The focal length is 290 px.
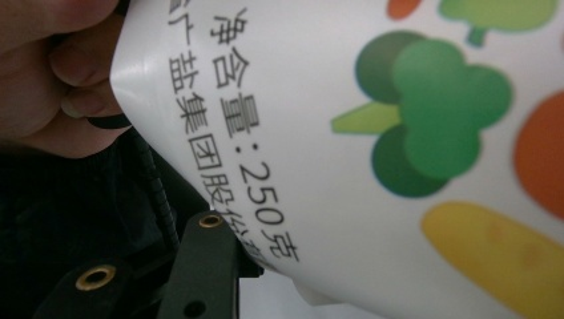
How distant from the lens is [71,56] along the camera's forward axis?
0.094m

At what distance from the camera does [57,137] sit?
0.409ft

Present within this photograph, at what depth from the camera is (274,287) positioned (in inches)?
8.87

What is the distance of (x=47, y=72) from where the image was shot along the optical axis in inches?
3.91

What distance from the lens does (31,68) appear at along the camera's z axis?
3.72 inches

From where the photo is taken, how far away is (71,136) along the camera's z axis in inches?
4.99

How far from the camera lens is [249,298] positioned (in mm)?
236
